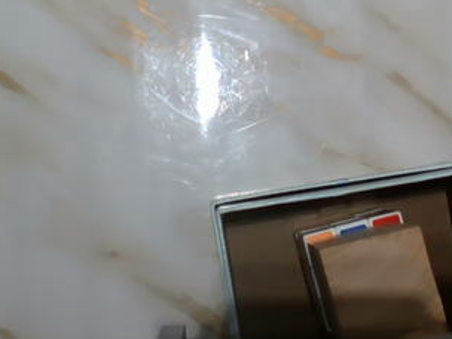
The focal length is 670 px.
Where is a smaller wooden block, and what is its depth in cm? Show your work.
Location: (375, 266)
Edges: (331, 303), (431, 273)
Apparent size = sqrt((431 - 331)^2 + (303 - 273)^2) = 104 px
Physical size ≈ 5.0 cm
Distance = focal length * physical size / apparent size = 670 * 5.0 / 104 = 32.2 cm
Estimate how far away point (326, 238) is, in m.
0.365
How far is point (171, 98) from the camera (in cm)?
42.7
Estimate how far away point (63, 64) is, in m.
0.427
